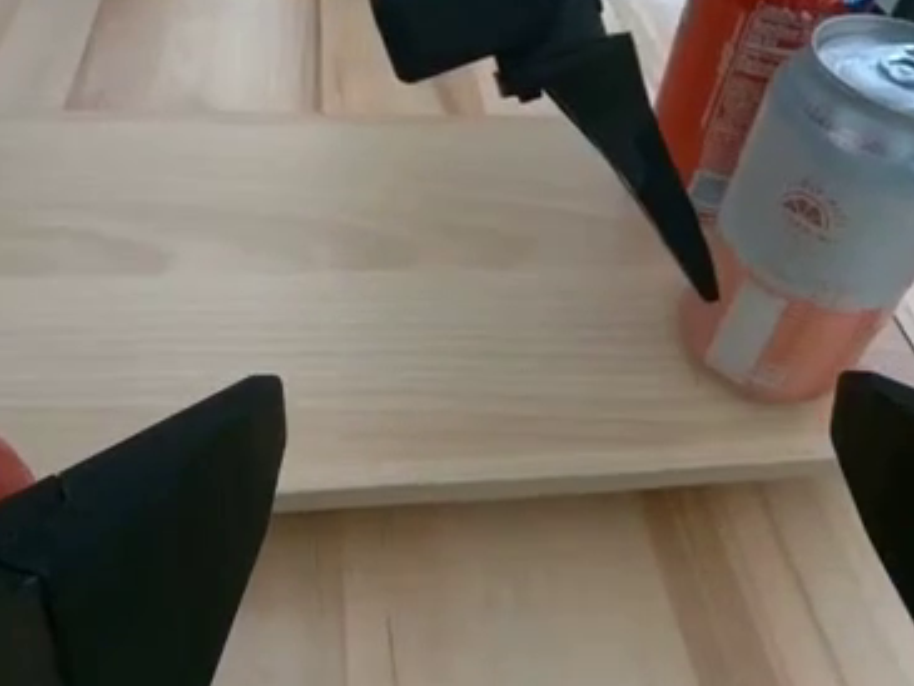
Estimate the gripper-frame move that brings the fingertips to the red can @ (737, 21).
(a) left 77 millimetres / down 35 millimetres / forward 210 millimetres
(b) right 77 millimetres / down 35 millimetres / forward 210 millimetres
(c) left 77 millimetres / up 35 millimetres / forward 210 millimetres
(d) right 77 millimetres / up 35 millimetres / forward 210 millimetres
d
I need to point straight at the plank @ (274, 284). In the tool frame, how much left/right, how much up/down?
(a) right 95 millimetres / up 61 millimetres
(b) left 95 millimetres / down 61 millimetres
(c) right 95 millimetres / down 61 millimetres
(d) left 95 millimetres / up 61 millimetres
b
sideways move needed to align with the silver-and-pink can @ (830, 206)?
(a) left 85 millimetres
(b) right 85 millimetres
b
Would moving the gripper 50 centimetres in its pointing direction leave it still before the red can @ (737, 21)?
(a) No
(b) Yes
a
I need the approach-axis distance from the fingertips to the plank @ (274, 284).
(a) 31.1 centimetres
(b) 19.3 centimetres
b
